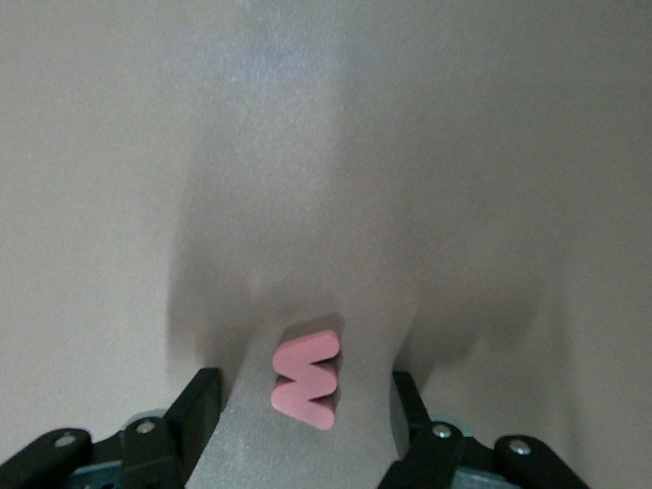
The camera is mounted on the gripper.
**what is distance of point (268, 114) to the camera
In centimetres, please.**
14.4

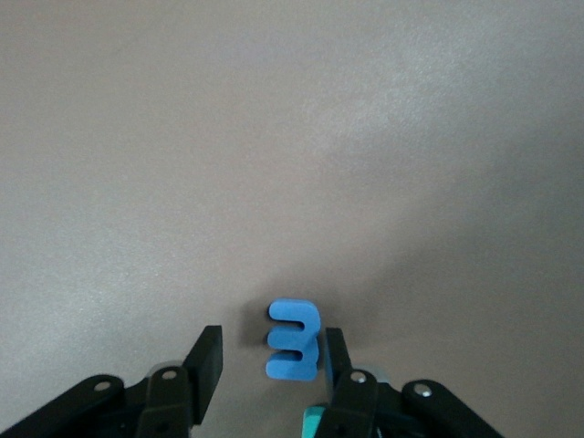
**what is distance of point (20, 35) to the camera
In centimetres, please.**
17.4

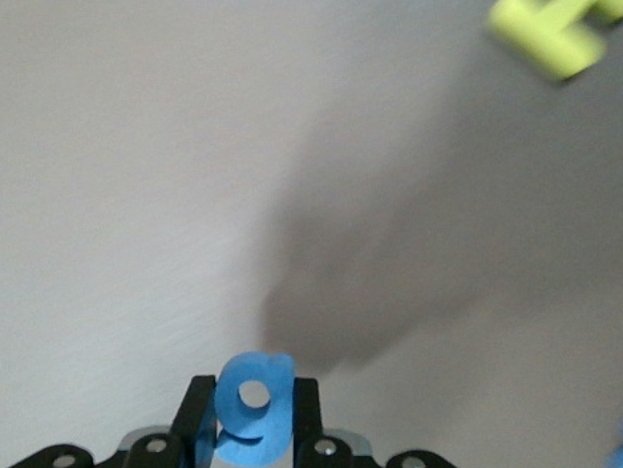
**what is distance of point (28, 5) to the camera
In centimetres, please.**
17.4

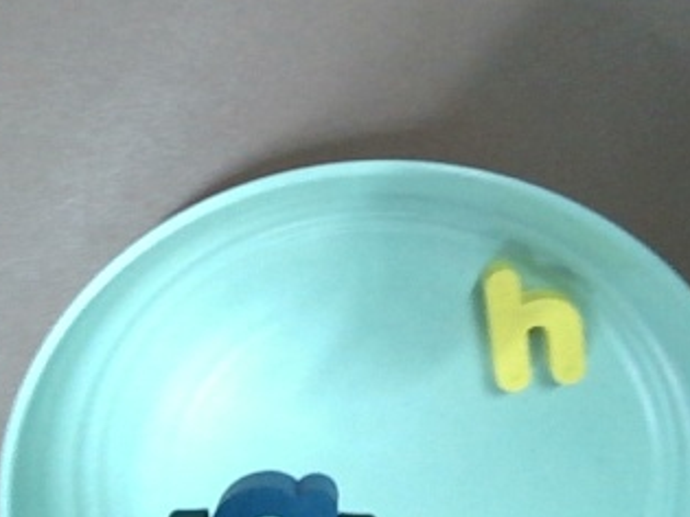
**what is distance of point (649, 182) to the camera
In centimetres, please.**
22.3

